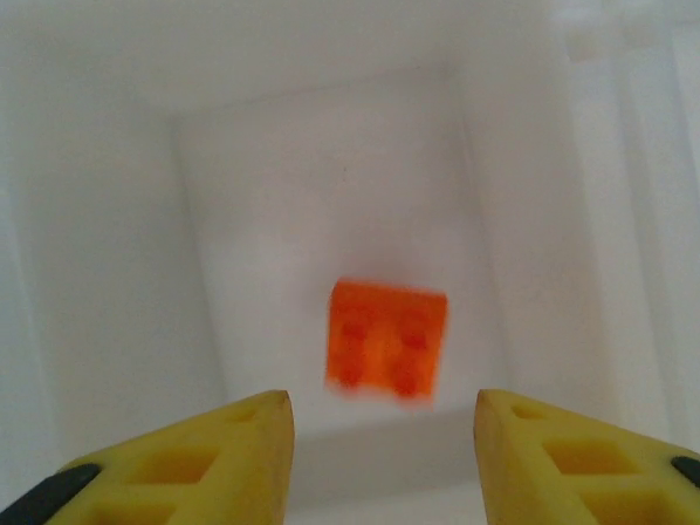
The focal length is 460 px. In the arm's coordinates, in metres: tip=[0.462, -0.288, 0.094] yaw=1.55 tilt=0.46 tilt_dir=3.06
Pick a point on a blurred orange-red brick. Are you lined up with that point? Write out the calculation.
Blurred orange-red brick: pixel (385, 338)
Spot straight below the gripper: (379, 372)
Offset right in the picture ≈ 0.002 m
Offset up in the picture ≈ 0.009 m
Picture right, in the arm's axes = (cos(yaw), sin(yaw)) = (cos(1.55), sin(1.55)) = (0.021, 1.000)
Picture up, in the arm's axes = (-sin(yaw), cos(yaw)) = (-1.000, 0.021)
Move = offset right × picture right + offset up × picture up = 0.002 × (0.021, 1.000) + 0.009 × (-1.000, 0.021) = (-0.009, 0.002) m
Target = tip + move = (0.462, -0.288) + (-0.009, 0.002) = (0.453, -0.286) m
Length of the move = √((-0.009)² + 0.002²) = 0.009 m
Lined up (within 0.02 m)? 0.009 < 0.02, so yes
